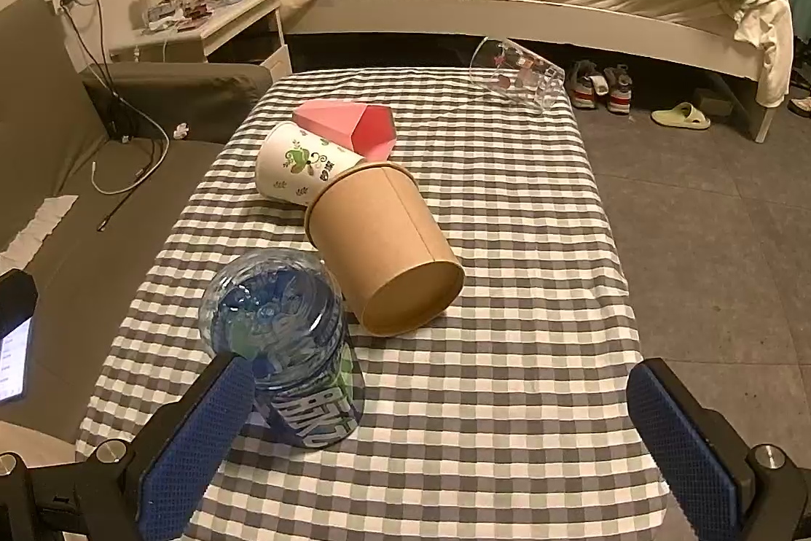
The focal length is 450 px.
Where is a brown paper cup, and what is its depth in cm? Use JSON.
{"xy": [371, 227], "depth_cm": 26.9}
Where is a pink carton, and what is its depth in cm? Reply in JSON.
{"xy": [363, 127], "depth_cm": 39.3}
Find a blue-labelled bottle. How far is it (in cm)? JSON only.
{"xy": [274, 305], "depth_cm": 19.7}
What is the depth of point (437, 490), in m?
0.222
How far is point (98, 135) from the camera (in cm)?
86.2
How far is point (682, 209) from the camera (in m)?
1.150
